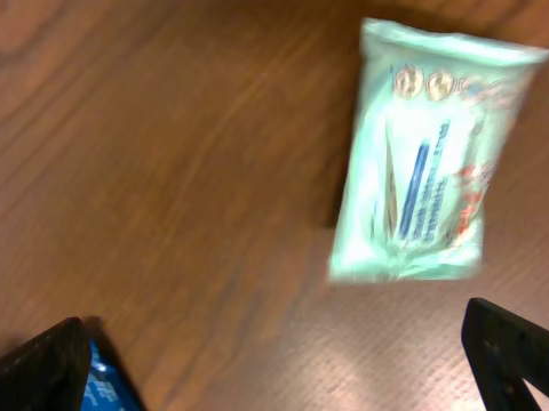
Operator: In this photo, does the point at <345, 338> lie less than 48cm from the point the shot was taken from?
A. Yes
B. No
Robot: A.
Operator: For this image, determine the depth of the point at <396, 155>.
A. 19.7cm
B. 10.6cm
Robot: A.
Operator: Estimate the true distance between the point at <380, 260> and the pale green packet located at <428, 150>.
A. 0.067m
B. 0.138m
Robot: A.
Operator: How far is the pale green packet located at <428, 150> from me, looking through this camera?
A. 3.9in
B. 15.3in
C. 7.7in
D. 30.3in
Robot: C.
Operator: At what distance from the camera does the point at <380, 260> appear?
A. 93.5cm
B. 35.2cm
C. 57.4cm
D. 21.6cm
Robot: D.
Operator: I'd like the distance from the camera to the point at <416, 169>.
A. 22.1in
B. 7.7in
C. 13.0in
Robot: B.
